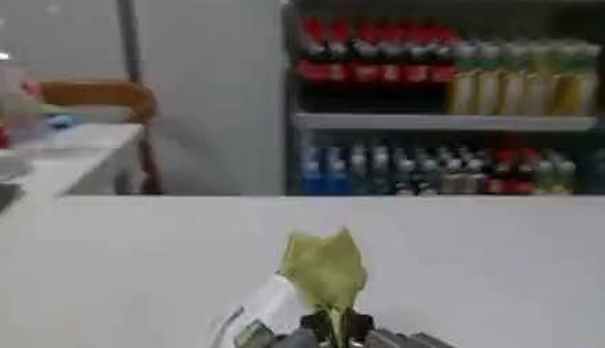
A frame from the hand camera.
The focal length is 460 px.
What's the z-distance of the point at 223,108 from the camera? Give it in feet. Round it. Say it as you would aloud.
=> Six feet.
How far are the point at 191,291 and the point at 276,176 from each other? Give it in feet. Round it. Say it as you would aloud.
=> Five feet.
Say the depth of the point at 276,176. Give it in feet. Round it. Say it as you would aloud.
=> Seven feet.
